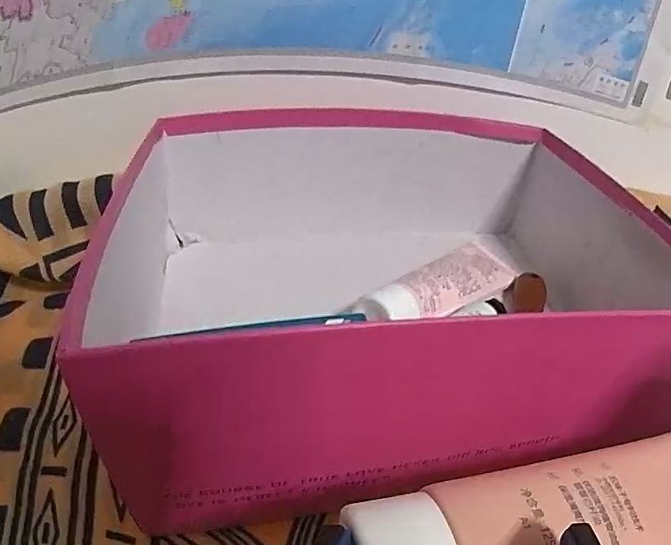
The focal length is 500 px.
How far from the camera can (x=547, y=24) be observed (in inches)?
14.36

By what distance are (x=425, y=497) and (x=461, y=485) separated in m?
0.012

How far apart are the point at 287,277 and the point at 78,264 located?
16.8cm

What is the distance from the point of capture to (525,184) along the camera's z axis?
39.1cm

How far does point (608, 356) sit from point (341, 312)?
0.177 meters

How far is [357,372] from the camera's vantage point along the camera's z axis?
0.495 feet

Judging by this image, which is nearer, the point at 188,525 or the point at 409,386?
the point at 409,386

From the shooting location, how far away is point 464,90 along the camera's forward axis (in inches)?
15.51

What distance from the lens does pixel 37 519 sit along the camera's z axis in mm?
186

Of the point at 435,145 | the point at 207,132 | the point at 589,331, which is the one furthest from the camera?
the point at 435,145

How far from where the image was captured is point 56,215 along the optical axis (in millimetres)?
349

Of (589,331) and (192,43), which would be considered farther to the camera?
(192,43)

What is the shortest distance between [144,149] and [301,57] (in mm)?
150

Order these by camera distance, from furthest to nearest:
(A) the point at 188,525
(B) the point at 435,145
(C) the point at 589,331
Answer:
(B) the point at 435,145 > (A) the point at 188,525 > (C) the point at 589,331

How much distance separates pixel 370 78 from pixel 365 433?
0.301 meters

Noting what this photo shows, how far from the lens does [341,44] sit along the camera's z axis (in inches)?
14.33

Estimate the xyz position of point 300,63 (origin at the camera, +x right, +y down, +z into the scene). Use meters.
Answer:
(-0.035, -0.164, 0.368)

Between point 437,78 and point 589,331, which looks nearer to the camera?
point 589,331

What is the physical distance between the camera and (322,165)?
0.360 meters

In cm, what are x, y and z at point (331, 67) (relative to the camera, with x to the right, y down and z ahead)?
(-1.2, -16.3, 37.3)

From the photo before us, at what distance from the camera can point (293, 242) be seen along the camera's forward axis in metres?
0.382

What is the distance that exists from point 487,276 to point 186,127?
9.15 inches

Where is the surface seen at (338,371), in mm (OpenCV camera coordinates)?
(1, 30, 149)
